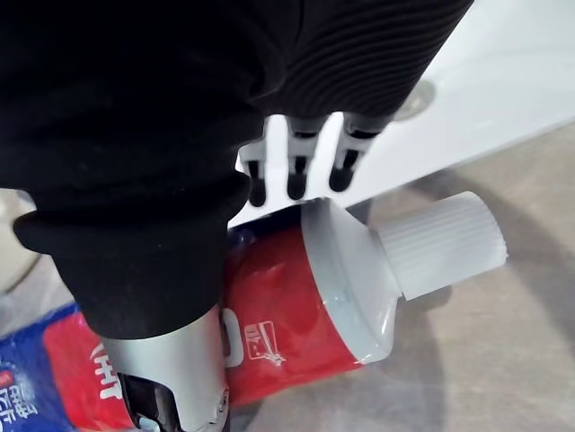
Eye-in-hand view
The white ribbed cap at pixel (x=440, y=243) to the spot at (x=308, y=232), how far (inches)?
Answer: 2.0
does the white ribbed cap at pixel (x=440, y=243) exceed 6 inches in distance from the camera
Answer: No
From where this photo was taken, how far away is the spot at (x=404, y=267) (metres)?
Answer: 0.105
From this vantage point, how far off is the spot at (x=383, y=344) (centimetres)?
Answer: 9.2
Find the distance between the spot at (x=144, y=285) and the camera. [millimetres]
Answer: 67
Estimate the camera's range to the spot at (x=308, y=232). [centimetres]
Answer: 9.8
